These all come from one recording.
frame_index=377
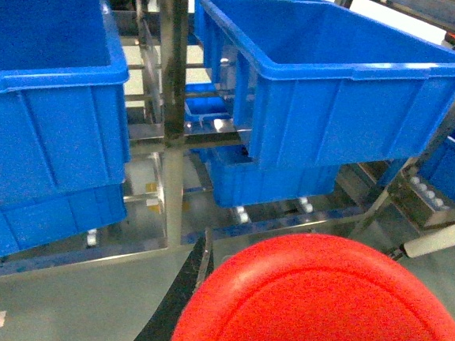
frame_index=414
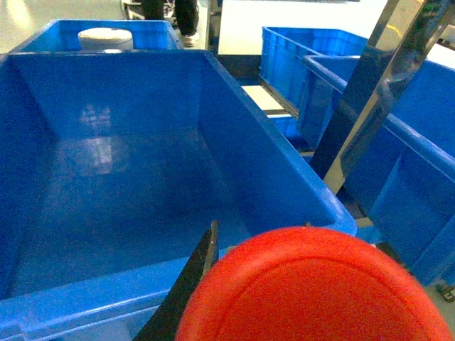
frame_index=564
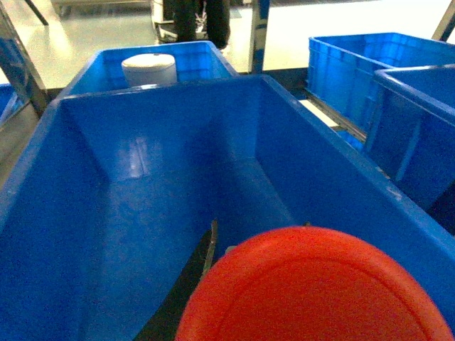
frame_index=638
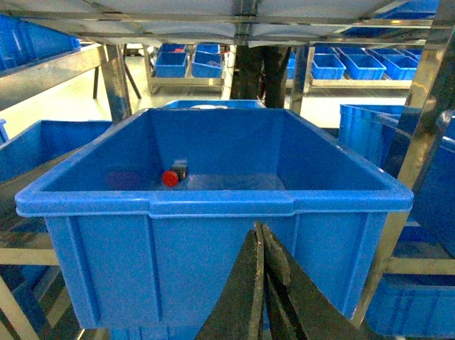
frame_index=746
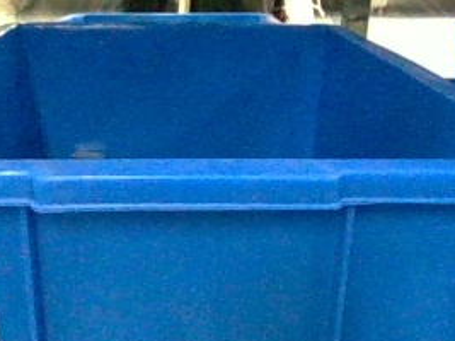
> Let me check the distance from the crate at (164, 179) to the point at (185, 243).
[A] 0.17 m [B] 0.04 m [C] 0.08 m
B
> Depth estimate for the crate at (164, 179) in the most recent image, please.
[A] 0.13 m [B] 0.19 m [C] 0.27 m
C
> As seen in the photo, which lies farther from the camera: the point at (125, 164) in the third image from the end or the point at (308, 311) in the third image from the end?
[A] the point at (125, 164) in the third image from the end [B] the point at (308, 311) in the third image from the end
A
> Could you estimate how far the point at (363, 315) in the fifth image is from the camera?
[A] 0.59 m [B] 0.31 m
B
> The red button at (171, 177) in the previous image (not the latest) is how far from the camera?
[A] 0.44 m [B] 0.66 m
B
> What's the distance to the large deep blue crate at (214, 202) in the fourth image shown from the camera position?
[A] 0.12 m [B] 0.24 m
B
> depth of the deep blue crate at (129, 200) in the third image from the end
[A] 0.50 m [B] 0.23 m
A
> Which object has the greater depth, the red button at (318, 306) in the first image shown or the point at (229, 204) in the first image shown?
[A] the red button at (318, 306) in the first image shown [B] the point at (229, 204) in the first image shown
B
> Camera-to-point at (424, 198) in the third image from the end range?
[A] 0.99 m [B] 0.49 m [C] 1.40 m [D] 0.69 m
B
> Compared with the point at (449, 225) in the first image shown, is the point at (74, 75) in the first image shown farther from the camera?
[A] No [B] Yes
A
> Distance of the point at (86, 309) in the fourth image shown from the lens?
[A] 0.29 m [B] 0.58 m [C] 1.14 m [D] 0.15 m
A
